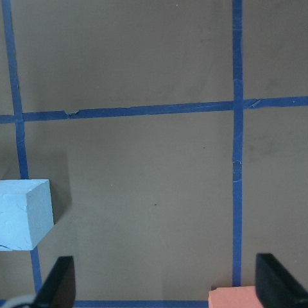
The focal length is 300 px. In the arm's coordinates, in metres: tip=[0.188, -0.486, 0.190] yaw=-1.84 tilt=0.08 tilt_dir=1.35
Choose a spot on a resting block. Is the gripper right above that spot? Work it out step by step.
Resting block: at (11, 215)
Spot straight below the gripper: (164, 185)
Gap right in the image ≈ -0.154 m
Gap up in the image ≈ -0.017 m
Image right, in the arm's axes = (cos(yaw), sin(yaw)) = (cos(-1.84), sin(-1.84)) = (-0.266, -0.964)
Image up, in the arm's axes = (-sin(yaw), cos(yaw)) = (0.964, -0.266)
Move = gap right · image right + gap up · image up = -0.154 · (-0.266, -0.964) + (-0.017) · (0.964, -0.266) = (0.025, 0.153) m
New position = tip + move = (0.188, -0.486) + (0.025, 0.153) = (0.213, -0.333) m
Length of the move = √(0.025² + 0.153²) = 0.155 m
Lined up (within 0.02 m)? 0.155 ≥ 0.02, so no
